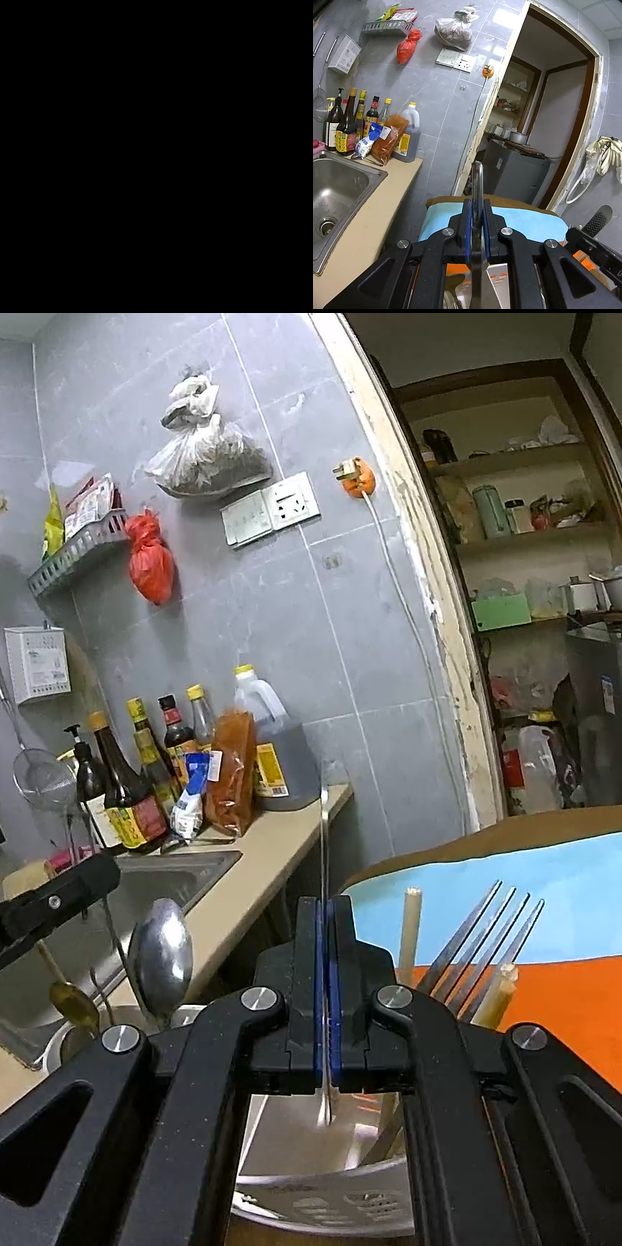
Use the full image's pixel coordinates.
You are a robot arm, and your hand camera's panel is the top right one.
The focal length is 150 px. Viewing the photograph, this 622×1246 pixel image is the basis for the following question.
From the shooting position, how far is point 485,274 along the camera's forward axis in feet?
0.382

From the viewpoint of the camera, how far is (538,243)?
66 mm

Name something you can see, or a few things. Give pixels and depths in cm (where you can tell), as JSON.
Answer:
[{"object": "steel sink", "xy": [324, 190]}, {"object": "white holder", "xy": [498, 275], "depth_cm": 13.6}, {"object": "ridged metal handle", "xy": [597, 221]}, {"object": "beige counter", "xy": [383, 209], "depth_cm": 29.8}, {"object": "striped cloth", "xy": [526, 223], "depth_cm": 39.9}, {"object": "thick metal utensil handle", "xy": [477, 188], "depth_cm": 11.1}]

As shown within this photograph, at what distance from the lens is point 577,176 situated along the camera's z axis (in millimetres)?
823

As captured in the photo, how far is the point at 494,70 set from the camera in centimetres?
62.0

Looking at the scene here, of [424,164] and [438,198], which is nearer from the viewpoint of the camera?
[438,198]

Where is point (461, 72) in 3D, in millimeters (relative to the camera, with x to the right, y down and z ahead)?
(-34, -383, 604)

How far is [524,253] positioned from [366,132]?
28.54 inches

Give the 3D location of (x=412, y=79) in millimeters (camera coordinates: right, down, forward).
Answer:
(-259, -352, 590)

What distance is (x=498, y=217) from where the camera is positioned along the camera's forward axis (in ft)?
0.312

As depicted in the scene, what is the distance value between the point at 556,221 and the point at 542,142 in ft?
4.055

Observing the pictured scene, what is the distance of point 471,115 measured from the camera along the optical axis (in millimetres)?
672

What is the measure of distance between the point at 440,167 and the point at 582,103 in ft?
3.631

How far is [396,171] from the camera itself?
19.50 inches

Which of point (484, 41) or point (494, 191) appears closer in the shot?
point (484, 41)

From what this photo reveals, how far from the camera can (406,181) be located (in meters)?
0.461

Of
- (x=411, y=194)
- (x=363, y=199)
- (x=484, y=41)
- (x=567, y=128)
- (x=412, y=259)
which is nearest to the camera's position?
(x=412, y=259)

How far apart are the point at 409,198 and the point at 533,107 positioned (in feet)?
6.227
